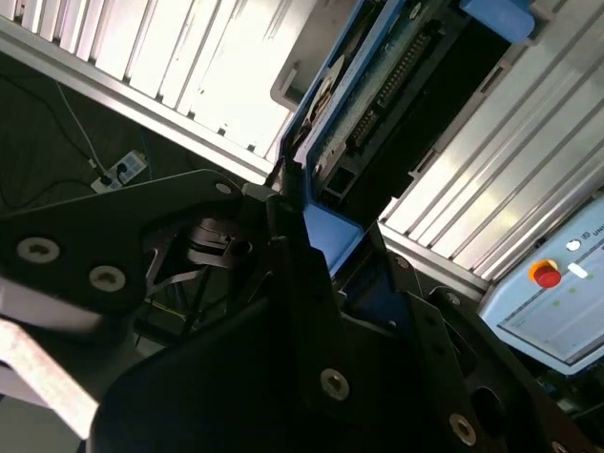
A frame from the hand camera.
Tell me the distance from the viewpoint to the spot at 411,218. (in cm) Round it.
51 cm

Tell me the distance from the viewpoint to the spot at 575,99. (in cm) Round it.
43 cm

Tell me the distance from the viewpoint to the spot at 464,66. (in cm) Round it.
10 cm

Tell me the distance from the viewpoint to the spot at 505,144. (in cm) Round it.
45 cm

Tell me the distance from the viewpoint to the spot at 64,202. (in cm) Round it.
8 cm

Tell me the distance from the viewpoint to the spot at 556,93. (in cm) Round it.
42 cm

